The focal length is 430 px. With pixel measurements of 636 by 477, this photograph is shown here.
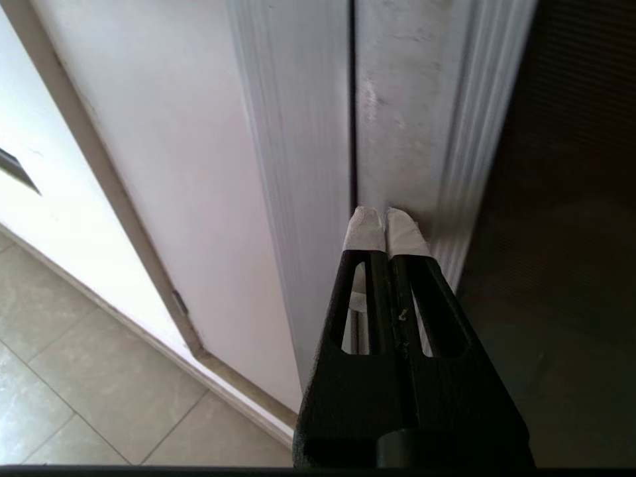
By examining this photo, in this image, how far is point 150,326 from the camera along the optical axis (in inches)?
54.85

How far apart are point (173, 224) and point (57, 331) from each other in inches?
43.27

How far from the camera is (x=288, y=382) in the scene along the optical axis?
1017 mm

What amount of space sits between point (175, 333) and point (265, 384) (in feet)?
0.995

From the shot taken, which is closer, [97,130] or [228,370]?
[97,130]

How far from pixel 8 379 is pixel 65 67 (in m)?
1.279

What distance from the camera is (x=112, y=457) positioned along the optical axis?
4.107ft

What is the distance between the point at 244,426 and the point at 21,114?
98.2 cm

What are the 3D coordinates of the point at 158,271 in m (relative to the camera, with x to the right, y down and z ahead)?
(-0.369, 0.076, 1.024)

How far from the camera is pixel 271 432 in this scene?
4.078 feet

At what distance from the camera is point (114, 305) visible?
1519 millimetres

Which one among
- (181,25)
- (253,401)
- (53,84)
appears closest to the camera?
(181,25)

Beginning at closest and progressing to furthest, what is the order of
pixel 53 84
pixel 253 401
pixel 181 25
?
pixel 181 25 → pixel 53 84 → pixel 253 401

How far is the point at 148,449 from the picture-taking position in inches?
50.50

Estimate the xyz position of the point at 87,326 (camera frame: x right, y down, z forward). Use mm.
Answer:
(-825, 318, 1593)

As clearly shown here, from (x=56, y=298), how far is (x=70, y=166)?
107.8 centimetres

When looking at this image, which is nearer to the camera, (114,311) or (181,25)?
(181,25)

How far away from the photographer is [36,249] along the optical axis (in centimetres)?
177.3

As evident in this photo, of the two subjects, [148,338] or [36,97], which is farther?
[148,338]

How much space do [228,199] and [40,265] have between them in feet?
5.165

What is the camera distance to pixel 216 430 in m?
1.301

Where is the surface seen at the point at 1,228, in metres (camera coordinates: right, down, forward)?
(-1.368, -0.042, 1.948)

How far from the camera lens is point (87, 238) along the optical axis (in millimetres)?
1111
